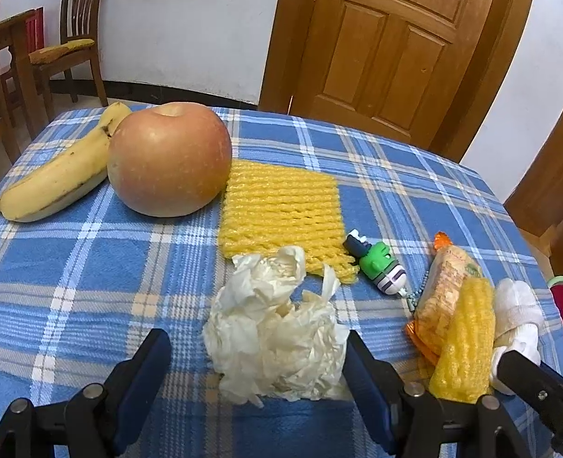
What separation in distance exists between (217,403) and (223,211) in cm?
9.3

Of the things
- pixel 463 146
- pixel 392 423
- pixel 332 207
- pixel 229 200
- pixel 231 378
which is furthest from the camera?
pixel 463 146

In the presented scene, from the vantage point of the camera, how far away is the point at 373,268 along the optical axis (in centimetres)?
15.3

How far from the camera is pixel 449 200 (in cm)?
26.1

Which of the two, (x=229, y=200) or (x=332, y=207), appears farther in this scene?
(x=332, y=207)

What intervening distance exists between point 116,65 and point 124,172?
68.68 inches

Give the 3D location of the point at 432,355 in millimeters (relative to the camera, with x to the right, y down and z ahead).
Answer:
(84, 66, 128)

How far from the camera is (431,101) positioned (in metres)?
1.179

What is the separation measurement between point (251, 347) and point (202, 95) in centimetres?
149.9

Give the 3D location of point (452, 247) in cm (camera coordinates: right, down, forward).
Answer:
(12.2, 1.0, 17.5)

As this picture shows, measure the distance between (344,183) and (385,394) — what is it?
178 millimetres

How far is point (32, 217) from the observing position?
125mm

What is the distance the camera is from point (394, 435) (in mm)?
58

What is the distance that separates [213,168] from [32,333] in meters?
0.128

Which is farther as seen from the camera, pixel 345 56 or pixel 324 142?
pixel 345 56

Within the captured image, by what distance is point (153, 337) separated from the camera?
0.306 ft

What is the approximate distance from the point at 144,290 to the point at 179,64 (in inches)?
58.69

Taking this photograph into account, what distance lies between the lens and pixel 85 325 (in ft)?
0.343

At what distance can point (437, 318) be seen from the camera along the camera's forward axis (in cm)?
13.2

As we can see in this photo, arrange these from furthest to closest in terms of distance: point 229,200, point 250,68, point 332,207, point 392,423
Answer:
point 250,68 → point 332,207 → point 229,200 → point 392,423

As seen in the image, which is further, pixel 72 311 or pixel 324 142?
pixel 324 142

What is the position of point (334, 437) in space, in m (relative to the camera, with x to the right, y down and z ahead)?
(0.026, 0.089, 0.098)

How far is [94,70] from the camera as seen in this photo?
115.0 cm
